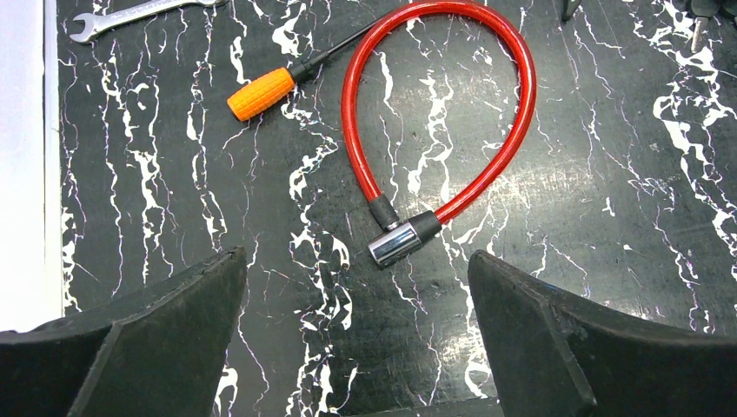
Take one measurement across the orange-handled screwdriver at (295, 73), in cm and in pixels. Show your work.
Physical size ~ 14.9 cm
Endpoints: (232, 111), (367, 31)
Size in pixels = sqrt((367 - 232)**2 + (111 - 31)**2) = 157 px
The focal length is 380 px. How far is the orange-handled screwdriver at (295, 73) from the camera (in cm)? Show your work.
Distance from the camera = focal length * physical size / size in pixels = 380 * 14.9 / 157 = 36.1 cm
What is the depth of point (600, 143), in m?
0.313
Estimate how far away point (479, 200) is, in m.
0.320
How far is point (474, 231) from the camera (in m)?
0.317
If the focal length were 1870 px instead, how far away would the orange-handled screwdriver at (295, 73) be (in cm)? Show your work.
Distance from the camera = focal length * physical size / size in pixels = 1870 * 14.9 / 157 = 177.5 cm
